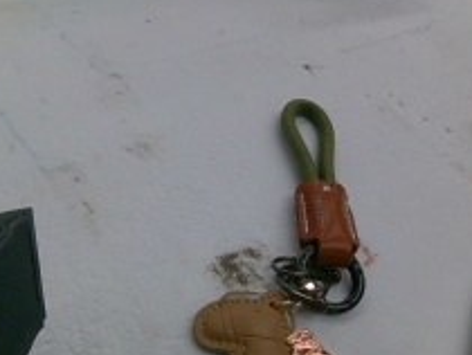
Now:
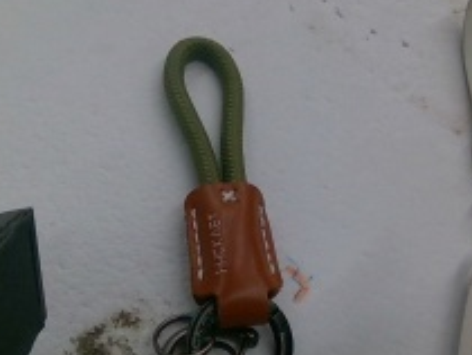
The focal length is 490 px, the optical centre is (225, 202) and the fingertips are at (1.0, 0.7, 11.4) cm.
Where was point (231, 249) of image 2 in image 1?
[327, 218]
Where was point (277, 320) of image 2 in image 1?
[356, 267]
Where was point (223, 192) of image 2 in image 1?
[323, 185]
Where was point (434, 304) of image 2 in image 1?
[464, 287]
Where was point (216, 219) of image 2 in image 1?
[319, 198]
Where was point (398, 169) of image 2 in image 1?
[441, 203]
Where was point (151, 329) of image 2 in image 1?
[268, 261]
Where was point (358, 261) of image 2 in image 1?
[410, 251]
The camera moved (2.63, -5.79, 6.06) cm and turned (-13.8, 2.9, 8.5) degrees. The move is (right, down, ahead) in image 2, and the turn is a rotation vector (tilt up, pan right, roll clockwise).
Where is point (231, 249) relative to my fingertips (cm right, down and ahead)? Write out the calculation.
In image 1: (327, 218)
Lens distortion: small
Without the rotation = (327, 218) rotated by (13.8, -2.9, -8.5) degrees = (296, 85)
Disparity in y = 85 - 249 = -164 px
Pixels from centre = 85 - 202 = -117 px
Depth = (focal length * move down - pixels from centre * move ahead) / disparity = (490 * (-5.79) - (-117) * 6.06) / (-164) = (-2837.1 - (-709.02)) / (-164) = -2128.08 / (-164) = 13.0 cm
Right of the camera = (x - centre x) * depth / focal length = (231 - 225) * 13.0 / 490 = 0.2 cm
Down from the camera = (y - centre y) * depth / focal length = (249 - 202) * 13.0 / 490 = 1.2 cm
Offset = (right, down, depth) - fingertips = (0.2, 1.2, 13.0) - (1.0, 0.7, 11.4) = (-0.8, 0.5, 1.6) cm
Between the fingers? maybe
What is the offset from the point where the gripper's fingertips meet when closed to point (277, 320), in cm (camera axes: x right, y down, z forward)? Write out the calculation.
In image 1: (356, 267)
Lens distortion: small
Without the rotation = (356, 267) rotated by (13.8, -2.9, -8.5) degrees = (329, 131)
Disparity in y = 131 - 320 = -189 px
Pixels from centre = 131 - 202 = -71 px
Depth = (focal length * move down - pixels from centre * move ahead) / disparity = (490 * (-5.79) - (-71) * 6.06) / (-189) = (-2837.1 - (-430.26)) / (-189) = -2406.84 / (-189) = 12.7 cm
Right of the camera = (x - centre x) * depth / focal length = (277 - 225) * 12.7 / 490 = 1.3 cm
Down from the camera = (y - centre y) * depth / focal length = (320 - 202) * 12.7 / 490 = 3.1 cm
Offset = (right, down, depth) - fingertips = (1.3, 3.1, 12.7) - (1.0, 0.7, 11.4) = (0.3, 2.4, 1.3) cm
Between the fingers? no
